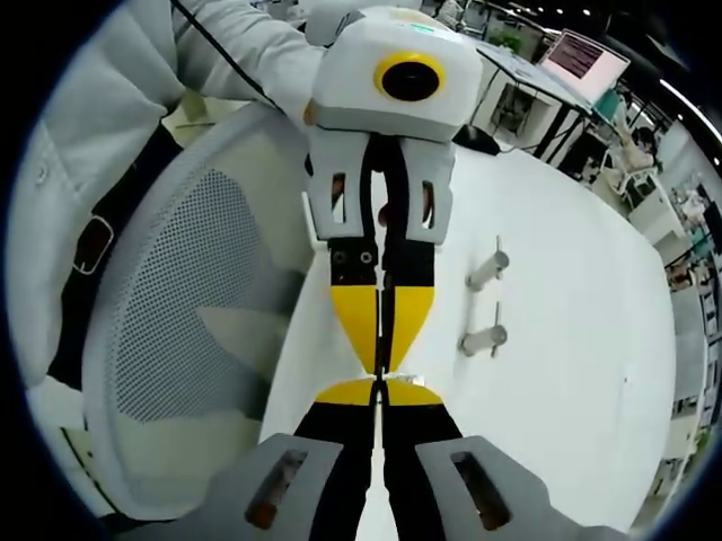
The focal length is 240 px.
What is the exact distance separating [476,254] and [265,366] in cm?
31.0

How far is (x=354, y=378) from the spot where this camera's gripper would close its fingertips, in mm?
100

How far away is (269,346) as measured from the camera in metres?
0.279

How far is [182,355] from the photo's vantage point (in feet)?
0.503

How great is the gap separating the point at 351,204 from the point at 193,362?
0.198 metres

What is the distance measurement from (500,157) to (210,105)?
204.1cm

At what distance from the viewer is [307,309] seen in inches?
9.40

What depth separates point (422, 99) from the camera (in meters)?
0.077

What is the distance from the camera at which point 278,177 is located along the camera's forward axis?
0.232 m

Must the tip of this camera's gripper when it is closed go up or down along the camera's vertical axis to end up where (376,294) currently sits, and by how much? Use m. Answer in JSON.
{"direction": "up", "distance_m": 0.053}

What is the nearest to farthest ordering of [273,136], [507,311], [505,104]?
[273,136] < [507,311] < [505,104]

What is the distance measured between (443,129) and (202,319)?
0.773 ft

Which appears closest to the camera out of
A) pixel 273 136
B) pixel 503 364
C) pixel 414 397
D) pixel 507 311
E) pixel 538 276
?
pixel 414 397

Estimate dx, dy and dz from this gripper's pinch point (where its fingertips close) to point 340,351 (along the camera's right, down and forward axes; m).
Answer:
(-0.035, 0.012, 0.100)

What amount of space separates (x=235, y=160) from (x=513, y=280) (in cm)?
34.7

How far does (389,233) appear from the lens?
12.1 cm

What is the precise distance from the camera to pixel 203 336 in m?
0.178

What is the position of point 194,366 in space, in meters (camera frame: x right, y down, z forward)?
(-0.162, 0.084, 0.163)

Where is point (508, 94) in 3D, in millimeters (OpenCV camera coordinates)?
(1234, -1642, 1418)

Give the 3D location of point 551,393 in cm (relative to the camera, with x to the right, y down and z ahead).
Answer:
(23.1, 15.2, 21.4)

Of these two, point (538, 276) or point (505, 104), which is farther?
point (505, 104)

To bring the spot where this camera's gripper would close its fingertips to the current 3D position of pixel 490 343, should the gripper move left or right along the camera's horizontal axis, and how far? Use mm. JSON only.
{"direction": "right", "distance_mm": 98}

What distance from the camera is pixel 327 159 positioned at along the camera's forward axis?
107mm

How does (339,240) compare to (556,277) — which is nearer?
(339,240)

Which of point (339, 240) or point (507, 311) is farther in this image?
point (507, 311)

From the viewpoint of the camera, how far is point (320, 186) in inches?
4.22

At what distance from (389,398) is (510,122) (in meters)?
2.579
